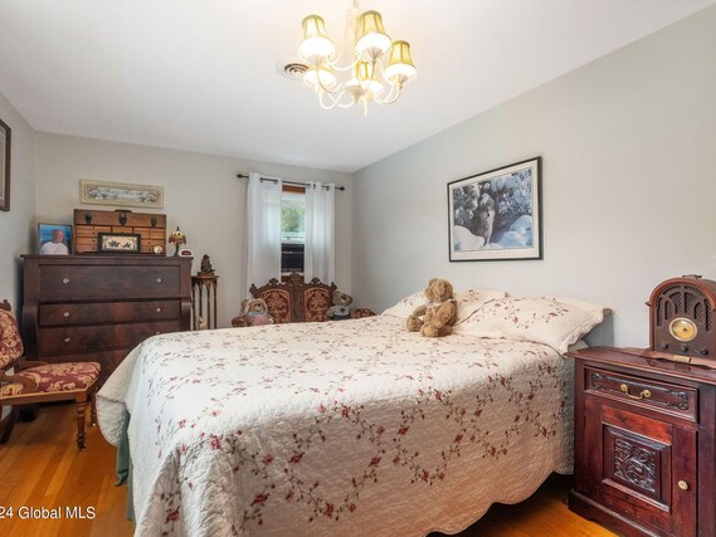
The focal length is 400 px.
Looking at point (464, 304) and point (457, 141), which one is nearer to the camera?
point (464, 304)

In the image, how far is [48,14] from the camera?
193cm

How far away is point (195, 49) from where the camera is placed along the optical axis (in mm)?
2203

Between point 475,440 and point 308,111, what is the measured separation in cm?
253

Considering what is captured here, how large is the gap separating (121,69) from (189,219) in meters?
1.87

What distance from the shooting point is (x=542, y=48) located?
2.15 m

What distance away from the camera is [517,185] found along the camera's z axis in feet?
8.99

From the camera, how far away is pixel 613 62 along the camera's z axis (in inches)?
85.9

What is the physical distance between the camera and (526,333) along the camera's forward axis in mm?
2159

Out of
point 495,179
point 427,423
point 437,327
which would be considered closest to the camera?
point 427,423

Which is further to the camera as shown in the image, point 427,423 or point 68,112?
point 68,112

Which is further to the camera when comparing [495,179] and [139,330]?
[139,330]

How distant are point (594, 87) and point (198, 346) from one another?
2.67 metres

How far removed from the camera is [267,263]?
441 cm

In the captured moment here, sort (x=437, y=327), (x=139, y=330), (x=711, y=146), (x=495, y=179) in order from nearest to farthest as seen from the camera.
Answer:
(x=711, y=146) → (x=437, y=327) → (x=495, y=179) → (x=139, y=330)

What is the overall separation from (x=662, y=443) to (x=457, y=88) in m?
2.26

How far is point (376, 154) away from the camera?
13.7ft

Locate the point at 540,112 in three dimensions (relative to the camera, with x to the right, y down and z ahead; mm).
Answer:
(1209, -1031, 2590)

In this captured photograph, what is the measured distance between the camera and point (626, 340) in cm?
212

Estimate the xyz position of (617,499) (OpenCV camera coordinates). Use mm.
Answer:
(1126, 1004, 1690)

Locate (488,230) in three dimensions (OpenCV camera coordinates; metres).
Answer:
(0.99, -0.29, 2.97)

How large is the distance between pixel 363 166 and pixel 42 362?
11.3 ft

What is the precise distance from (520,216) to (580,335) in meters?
0.97
